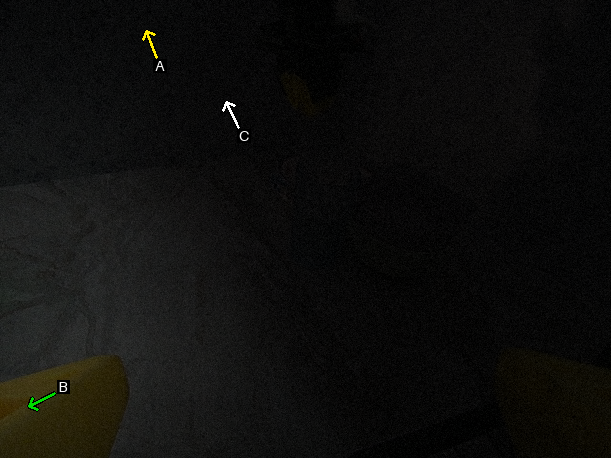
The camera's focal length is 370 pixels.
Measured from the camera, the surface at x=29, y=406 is 66 millimetres away.
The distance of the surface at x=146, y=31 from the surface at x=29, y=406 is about 707 millimetres.
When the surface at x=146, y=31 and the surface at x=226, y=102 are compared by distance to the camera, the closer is the surface at x=146, y=31.
